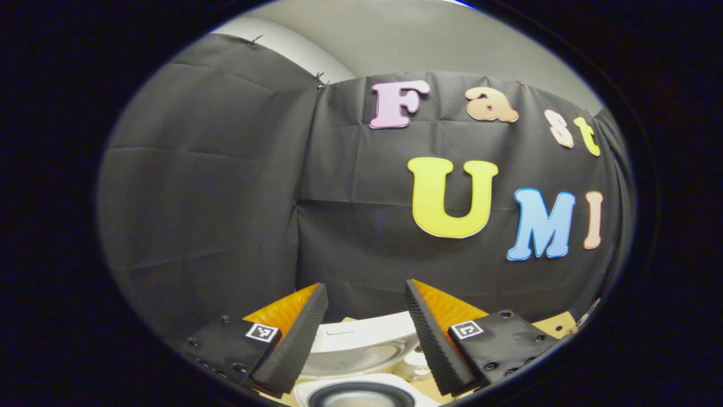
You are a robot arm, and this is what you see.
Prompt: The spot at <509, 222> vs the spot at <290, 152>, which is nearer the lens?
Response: the spot at <509, 222>

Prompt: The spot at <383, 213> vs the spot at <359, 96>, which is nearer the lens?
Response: the spot at <383, 213>

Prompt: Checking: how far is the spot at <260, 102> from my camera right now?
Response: approximately 56.0 centimetres

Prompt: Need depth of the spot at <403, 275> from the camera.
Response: approximately 64.0 centimetres

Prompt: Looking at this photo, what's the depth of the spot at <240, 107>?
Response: approximately 48.8 centimetres

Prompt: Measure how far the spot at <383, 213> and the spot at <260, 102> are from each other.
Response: approximately 75.9 centimetres

